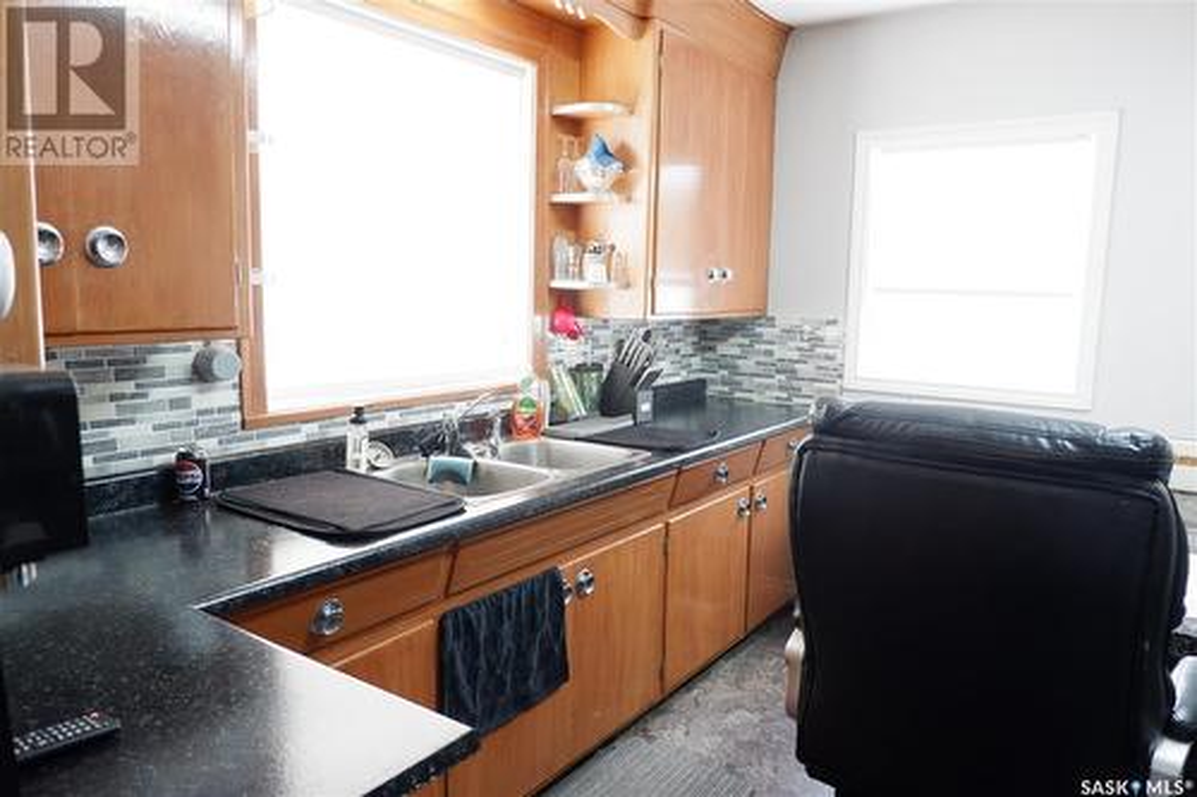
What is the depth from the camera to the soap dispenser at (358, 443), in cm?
223.2
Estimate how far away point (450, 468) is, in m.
2.314
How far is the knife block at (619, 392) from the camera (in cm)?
307.4
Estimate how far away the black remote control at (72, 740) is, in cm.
88.3
